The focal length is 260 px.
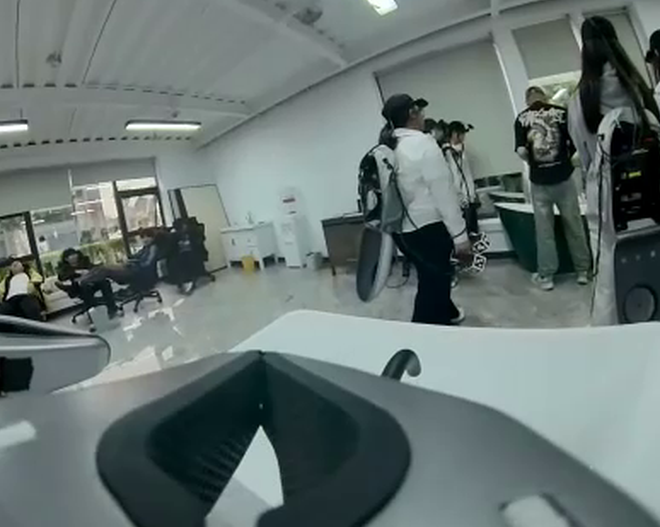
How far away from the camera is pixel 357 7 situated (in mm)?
1846

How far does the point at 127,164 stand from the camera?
3400mm

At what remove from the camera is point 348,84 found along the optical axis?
9.843 feet

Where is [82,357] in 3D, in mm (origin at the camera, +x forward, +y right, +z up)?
(103, -135, -60)

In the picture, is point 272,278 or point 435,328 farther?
point 272,278

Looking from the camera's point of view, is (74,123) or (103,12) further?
(74,123)

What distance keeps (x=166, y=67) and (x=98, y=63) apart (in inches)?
28.62

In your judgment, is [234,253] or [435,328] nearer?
[435,328]

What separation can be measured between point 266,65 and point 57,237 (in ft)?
13.446

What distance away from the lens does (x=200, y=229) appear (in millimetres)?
3693

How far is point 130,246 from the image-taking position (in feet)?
11.729

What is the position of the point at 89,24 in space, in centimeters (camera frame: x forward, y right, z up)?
(89.4, -171.3, 179.9)

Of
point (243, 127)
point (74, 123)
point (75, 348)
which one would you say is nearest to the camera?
point (75, 348)

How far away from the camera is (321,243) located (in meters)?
3.876

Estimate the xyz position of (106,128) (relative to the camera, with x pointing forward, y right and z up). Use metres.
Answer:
(2.637, -3.318, 2.019)

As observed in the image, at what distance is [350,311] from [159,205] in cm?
391.4

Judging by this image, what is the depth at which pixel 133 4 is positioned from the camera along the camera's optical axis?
94.8 cm

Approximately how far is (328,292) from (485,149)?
2449 millimetres

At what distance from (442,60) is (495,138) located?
43.97 inches

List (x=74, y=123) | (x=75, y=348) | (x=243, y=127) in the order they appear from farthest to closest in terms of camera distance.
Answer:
(x=243, y=127)
(x=74, y=123)
(x=75, y=348)

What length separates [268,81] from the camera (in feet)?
9.739

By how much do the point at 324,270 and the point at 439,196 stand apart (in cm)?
251.1

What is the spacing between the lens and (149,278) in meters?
3.075
